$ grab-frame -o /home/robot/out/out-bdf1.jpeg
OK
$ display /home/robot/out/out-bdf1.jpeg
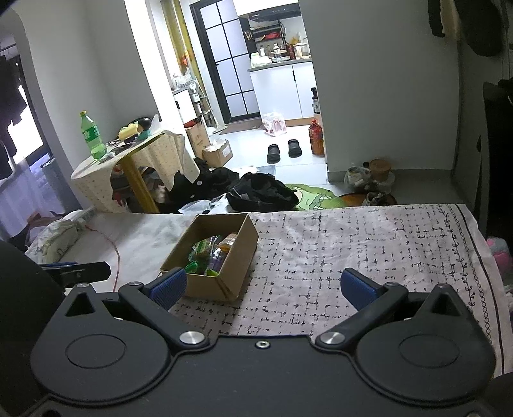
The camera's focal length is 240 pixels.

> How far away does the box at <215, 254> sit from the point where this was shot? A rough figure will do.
approximately 54 cm
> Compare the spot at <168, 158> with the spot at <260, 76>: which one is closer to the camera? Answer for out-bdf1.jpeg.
the spot at <168, 158>
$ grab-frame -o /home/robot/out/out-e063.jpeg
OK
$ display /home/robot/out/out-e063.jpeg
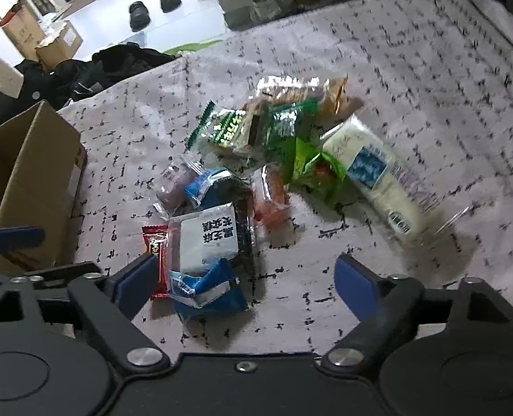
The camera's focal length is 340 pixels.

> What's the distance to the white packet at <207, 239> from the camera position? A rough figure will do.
approximately 27 cm
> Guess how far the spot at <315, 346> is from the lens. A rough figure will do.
approximately 23 cm
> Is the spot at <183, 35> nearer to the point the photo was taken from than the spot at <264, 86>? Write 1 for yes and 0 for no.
0
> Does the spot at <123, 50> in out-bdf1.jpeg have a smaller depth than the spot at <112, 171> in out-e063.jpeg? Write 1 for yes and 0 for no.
0
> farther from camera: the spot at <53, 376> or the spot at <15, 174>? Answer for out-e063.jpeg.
the spot at <15, 174>
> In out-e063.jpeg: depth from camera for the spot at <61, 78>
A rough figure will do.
approximately 128 cm
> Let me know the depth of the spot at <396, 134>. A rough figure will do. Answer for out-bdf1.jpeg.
approximately 126 cm
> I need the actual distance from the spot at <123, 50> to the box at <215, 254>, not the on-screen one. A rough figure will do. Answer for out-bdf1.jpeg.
approximately 176 cm
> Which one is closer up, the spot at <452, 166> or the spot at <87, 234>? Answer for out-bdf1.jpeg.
the spot at <87, 234>
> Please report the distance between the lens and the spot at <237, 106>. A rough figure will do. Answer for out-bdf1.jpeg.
approximately 313 cm
